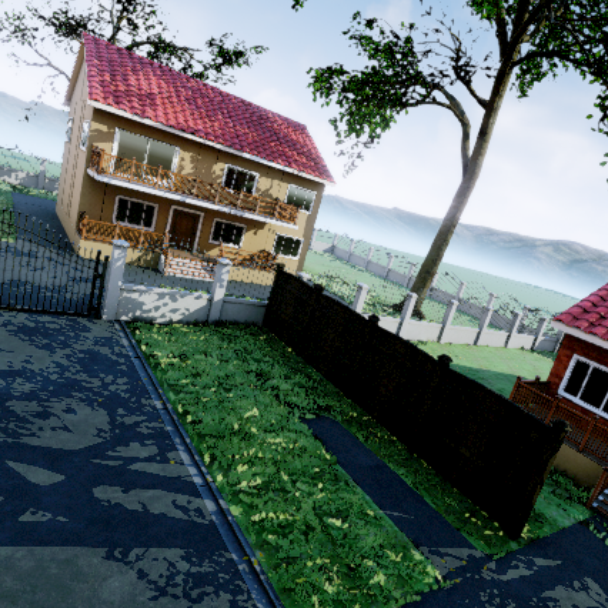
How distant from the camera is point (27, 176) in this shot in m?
37.7

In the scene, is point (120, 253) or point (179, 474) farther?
point (120, 253)

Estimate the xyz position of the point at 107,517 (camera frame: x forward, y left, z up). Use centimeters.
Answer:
(703, 293, -323)

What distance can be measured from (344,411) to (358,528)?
4525 mm

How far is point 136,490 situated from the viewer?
7746mm

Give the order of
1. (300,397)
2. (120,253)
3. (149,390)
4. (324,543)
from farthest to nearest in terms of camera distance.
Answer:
(120,253)
(300,397)
(149,390)
(324,543)

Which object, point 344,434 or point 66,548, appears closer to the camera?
point 66,548

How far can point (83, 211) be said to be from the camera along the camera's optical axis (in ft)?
73.1

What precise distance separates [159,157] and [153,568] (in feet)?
97.0

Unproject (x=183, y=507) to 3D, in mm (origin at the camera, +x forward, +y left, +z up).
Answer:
(7614, 1966, -3382)

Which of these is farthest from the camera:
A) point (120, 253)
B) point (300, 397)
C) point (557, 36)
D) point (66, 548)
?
point (557, 36)

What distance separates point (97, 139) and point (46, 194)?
17.6m

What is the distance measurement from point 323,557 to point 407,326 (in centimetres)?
1616

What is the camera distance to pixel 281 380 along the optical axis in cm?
1292

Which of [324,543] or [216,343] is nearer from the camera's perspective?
[324,543]

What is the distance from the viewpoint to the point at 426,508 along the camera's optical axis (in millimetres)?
8934

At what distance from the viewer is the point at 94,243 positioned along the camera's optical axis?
71.8ft

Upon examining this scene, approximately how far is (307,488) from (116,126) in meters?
20.3

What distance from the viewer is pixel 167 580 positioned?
6.19 m

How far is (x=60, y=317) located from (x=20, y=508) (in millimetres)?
8328

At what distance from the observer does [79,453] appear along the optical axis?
833 cm

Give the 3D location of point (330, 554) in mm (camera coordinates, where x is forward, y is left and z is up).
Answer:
(7204, -444, -4063)

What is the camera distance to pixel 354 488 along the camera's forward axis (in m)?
8.93
